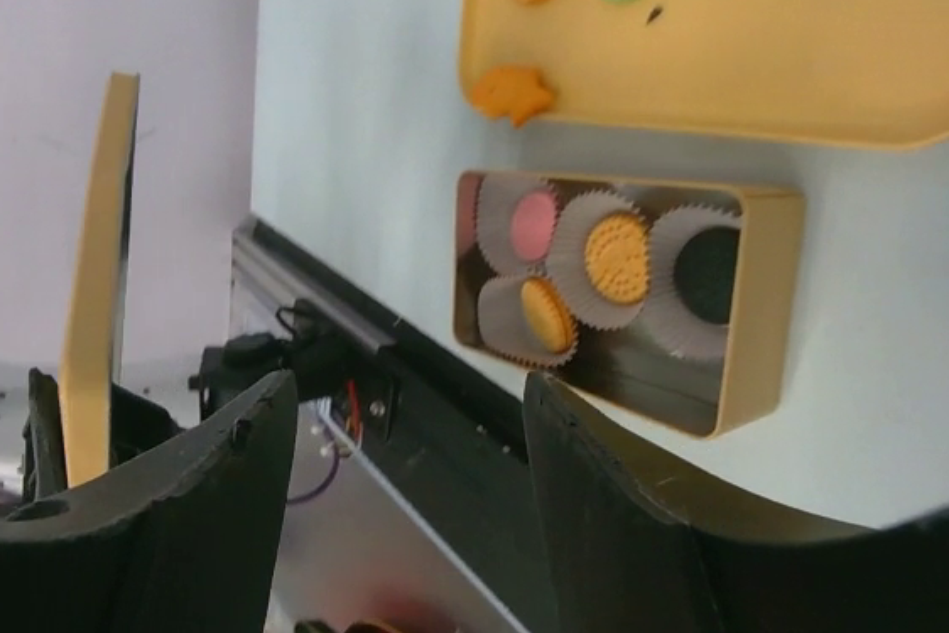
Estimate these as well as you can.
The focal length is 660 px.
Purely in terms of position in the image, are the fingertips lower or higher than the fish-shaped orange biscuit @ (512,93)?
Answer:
lower
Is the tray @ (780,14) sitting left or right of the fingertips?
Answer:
right
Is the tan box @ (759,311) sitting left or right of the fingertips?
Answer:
right
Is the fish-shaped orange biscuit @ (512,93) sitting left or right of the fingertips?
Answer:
right
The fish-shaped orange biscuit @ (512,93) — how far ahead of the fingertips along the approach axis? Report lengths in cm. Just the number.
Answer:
27.1
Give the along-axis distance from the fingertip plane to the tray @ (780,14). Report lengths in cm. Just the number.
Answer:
20.0
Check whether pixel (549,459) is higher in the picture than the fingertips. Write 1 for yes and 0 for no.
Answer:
0
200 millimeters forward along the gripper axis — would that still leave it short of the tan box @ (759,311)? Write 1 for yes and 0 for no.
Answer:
0
